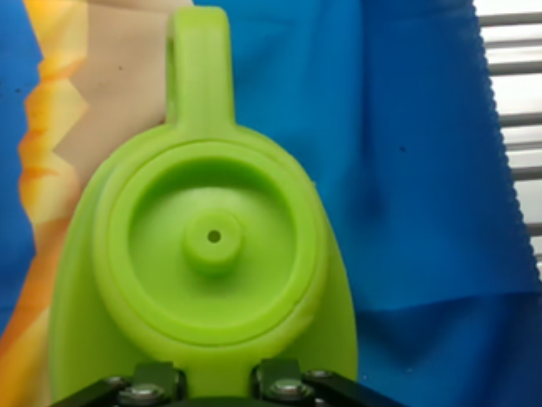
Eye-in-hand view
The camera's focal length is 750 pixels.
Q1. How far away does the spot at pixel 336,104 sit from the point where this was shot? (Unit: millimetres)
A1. 508 mm.

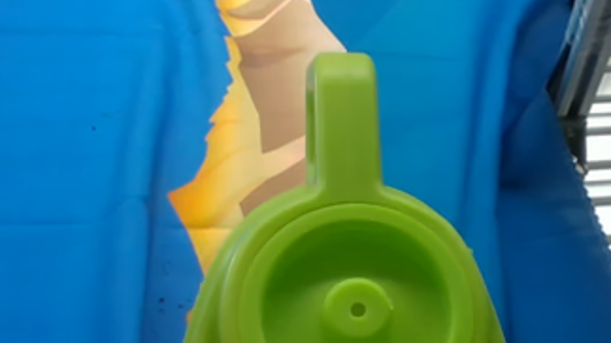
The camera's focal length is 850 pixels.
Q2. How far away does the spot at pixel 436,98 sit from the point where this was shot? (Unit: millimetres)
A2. 757 mm.

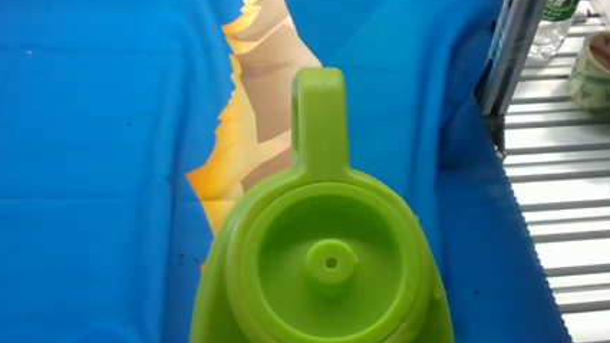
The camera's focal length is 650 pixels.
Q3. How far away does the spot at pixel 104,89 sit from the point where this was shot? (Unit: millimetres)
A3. 763 mm.

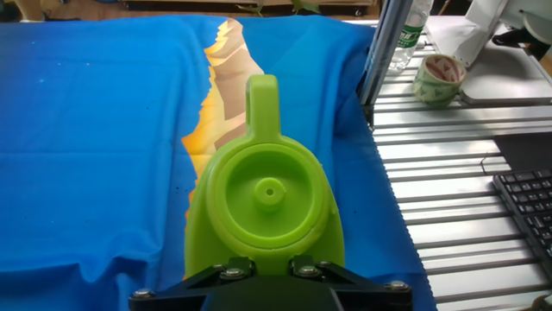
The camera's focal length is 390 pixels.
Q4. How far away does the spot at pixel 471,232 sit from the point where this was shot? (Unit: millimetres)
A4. 605 mm.

